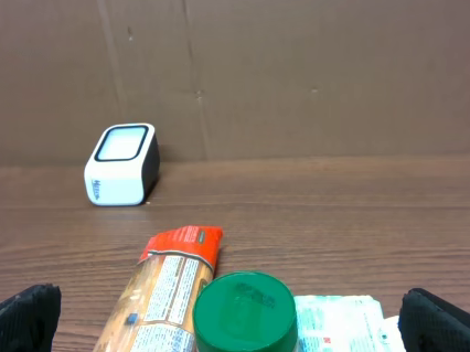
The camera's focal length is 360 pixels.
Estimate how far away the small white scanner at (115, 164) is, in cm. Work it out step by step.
Physical span: about 10.9 cm
Edges: (86, 164), (159, 164)
Apparent span = 159 - 86 = 73 px
Distance from the camera = focal length * physical span / apparent span = 360 * 10.9 / 73 = 53.8 cm
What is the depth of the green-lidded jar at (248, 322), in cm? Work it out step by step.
Physical span: about 6.0 cm
Edges: (194, 322), (296, 322)
Apparent span = 296 - 194 = 102 px
Distance from the camera = focal length * physical span / apparent span = 360 * 6.0 / 102 = 21.2 cm
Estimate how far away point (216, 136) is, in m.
0.63
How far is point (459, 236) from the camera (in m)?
0.39
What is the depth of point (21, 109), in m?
0.68
